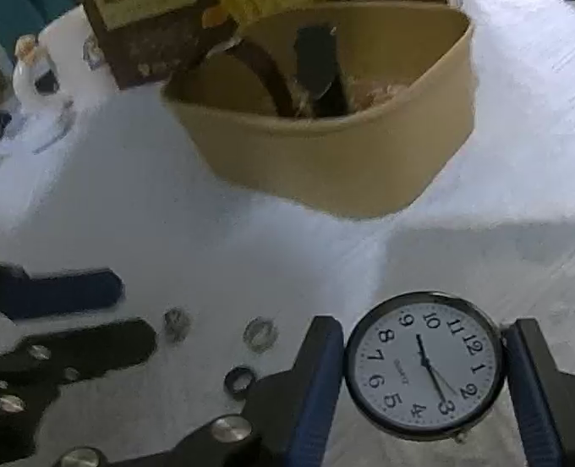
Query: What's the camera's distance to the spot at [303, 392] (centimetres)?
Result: roughly 9.4 centimeters
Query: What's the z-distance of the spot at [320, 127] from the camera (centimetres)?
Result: roughly 19.4 centimeters
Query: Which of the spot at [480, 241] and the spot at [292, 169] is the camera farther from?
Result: the spot at [292, 169]
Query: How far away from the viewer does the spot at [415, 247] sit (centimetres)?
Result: roughly 20.5 centimeters
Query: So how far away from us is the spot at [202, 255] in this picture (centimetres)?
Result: roughly 25.3 centimeters
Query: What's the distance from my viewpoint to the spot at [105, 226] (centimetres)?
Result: roughly 30.9 centimeters
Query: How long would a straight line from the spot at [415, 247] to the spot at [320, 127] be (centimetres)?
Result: roughly 6.1 centimeters
